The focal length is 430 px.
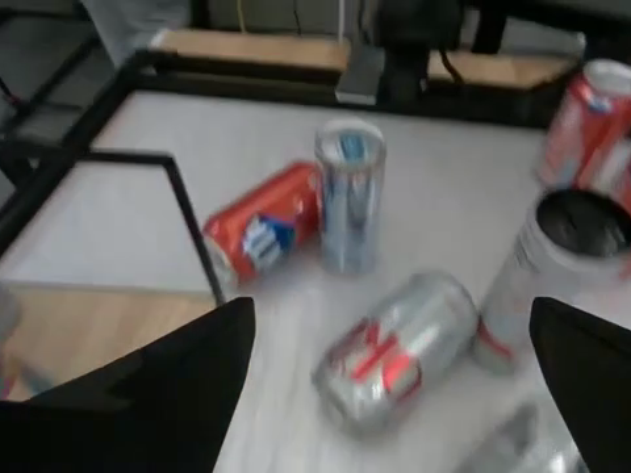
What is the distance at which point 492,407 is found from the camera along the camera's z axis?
0.31 m

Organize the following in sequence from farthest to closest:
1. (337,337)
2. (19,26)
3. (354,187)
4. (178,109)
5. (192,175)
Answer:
(19,26) → (178,109) → (192,175) → (337,337) → (354,187)

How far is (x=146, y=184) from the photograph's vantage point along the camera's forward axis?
0.47 m

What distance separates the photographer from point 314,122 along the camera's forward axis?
53.8cm

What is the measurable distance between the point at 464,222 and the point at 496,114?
18.0cm

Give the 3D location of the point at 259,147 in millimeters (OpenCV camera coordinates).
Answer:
(-65, -105, 510)

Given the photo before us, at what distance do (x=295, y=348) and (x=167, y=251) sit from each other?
161 mm

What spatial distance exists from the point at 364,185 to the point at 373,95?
0.28m

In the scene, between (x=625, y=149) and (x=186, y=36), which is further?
(x=186, y=36)

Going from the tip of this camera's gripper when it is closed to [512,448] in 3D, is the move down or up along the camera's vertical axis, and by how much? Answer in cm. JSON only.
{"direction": "down", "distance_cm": 10.7}

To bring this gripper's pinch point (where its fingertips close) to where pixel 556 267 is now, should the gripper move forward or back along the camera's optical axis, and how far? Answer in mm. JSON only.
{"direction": "forward", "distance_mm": 109}

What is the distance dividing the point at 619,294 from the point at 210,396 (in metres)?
0.41

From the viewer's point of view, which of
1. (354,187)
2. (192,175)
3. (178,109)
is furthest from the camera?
(178,109)

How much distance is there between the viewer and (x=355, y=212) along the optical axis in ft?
1.07

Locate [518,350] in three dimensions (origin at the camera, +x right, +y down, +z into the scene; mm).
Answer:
(142, 79, 284)

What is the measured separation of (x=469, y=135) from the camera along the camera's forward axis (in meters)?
0.51

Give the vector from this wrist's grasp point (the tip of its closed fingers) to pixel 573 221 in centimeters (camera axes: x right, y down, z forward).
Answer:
(12.0, -2.8, 11.0)

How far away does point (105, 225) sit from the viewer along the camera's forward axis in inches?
17.28

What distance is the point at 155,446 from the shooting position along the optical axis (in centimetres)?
6.6

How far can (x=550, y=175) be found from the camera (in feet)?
1.43

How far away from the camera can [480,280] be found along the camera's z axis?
38.1 centimetres

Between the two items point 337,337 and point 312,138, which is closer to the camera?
point 337,337

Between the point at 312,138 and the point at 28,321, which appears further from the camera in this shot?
the point at 312,138

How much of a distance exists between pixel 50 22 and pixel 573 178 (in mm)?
3065

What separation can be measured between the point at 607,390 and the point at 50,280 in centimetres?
43.5

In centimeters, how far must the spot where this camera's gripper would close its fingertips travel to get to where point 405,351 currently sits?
18.0

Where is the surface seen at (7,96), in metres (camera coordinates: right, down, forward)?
(-1.404, -0.641, 2.054)
